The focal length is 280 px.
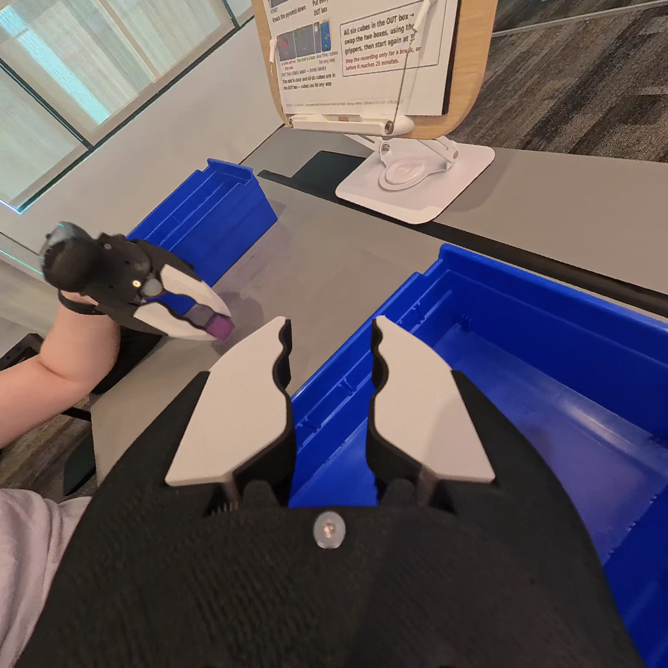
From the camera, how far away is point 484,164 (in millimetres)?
401

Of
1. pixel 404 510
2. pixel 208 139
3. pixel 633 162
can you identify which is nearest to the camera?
pixel 404 510

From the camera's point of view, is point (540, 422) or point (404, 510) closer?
point (404, 510)

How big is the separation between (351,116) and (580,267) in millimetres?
303

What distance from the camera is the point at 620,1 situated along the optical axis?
1.66 meters

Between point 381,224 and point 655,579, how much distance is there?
425 mm

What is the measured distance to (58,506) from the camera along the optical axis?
0.44 m

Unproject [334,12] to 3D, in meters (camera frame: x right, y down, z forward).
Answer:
(0.001, -0.331, 0.289)

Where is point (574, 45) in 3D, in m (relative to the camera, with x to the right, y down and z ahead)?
(1.396, -1.674, 1.628)

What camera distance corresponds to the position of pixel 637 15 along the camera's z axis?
5.050 ft

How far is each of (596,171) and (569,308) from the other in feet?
0.89

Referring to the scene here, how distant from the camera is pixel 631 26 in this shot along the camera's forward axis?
151.0cm

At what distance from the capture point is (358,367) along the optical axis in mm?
244

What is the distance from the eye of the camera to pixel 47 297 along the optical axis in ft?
7.29

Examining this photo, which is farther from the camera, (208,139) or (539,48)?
(208,139)

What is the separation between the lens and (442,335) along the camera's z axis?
300 mm

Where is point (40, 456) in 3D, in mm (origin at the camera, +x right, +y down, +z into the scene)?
(-1863, 779, 1779)

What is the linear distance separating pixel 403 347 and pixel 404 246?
32.1 cm

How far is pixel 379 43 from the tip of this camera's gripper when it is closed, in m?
0.30

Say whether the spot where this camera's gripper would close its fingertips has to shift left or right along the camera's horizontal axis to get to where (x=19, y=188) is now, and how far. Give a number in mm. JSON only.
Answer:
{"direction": "left", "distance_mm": 2265}

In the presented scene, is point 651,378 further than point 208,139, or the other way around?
point 208,139

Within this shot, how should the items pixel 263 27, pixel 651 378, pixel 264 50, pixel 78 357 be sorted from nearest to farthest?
pixel 651 378
pixel 263 27
pixel 264 50
pixel 78 357

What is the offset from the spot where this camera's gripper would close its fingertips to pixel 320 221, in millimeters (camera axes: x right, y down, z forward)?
(-24, -196, 359)

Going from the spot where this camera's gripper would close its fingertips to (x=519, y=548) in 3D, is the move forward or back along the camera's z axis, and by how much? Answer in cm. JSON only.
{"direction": "back", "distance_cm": 9.4}

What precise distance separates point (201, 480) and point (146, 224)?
2.273 feet

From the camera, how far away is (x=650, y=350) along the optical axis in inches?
6.35

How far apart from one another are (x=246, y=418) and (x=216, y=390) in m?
0.02
